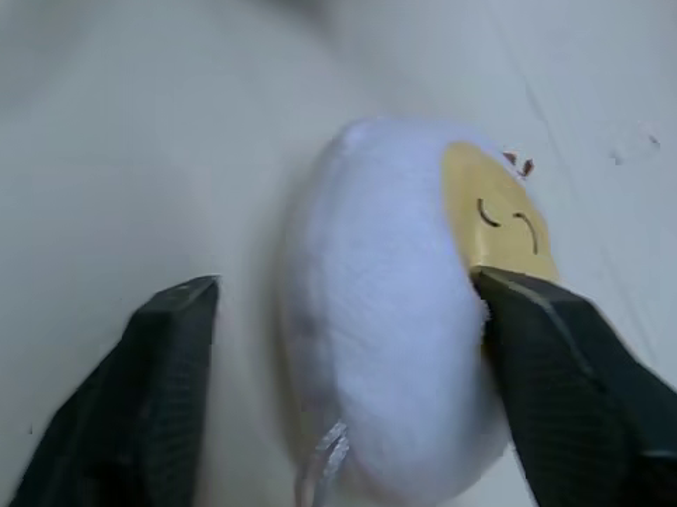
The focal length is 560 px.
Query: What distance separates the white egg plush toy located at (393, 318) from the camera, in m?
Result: 0.090m.
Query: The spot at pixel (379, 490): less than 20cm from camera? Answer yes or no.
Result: Yes.
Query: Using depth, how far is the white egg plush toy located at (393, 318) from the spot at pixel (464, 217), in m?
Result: 0.028m or so.
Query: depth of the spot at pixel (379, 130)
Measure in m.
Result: 0.113m or so.
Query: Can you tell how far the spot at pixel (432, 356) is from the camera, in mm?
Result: Approximately 91mm.
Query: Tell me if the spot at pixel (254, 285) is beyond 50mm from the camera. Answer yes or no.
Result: Yes.
